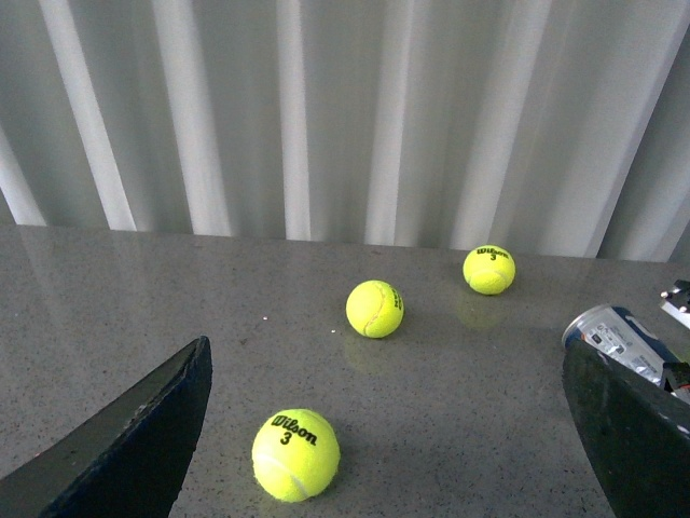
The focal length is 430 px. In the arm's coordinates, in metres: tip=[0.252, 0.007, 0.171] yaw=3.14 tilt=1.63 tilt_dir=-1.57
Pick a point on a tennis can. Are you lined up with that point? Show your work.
Tennis can: at (612, 334)
Where the gripper would land if lowered straight down: below the image
Offset right in the image ≈ 0.216 m
Offset up in the image ≈ 0.206 m
Image right, in the arm's axes = (cos(yaw), sin(yaw)) = (cos(3.14), sin(3.14)) = (-1.000, 0.002)
Image up, in the arm's axes = (-sin(yaw), cos(yaw)) = (-0.002, -1.000)
Move = offset right × image right + offset up × image up = 0.216 × (-1.000, 0.002) + 0.206 × (-0.002, -1.000) = (-0.216, -0.206) m
Goal = tip + move = (0.252, 0.007) + (-0.216, -0.206) = (0.036, -0.199) m
Distance to move = √((-0.216)² + (-0.206)²) = 0.298 m
Lined up (within 0.02 m)? 0.298 ≥ 0.02, so no
